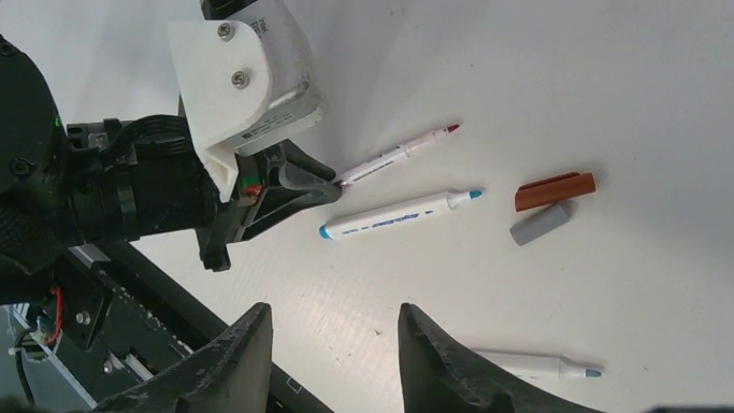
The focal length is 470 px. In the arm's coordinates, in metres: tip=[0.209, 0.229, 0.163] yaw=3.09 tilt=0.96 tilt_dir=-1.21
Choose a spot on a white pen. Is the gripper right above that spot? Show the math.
White pen: at (401, 153)
Going straight down, the gripper lands at: (465, 276)
Offset right in the picture ≈ -0.042 m
Offset up in the picture ≈ 0.079 m
Picture right, in the arm's axes = (cos(yaw), sin(yaw)) = (cos(3.09), sin(3.09)) = (-0.999, 0.052)
Picture up, in the arm's axes = (-sin(yaw), cos(yaw)) = (-0.052, -0.999)
Move = offset right * picture right + offset up * picture up = -0.042 * (-0.999, 0.052) + 0.079 * (-0.052, -0.999) = (0.038, -0.081) m
Target = tip + move = (0.209, 0.229) + (0.038, -0.081) = (0.247, 0.148) m
Length of the move = sqrt(0.038^2 + (-0.081)^2) = 0.089 m
Lined up (within 0.02 m)? 0.089 >= 0.02, so no
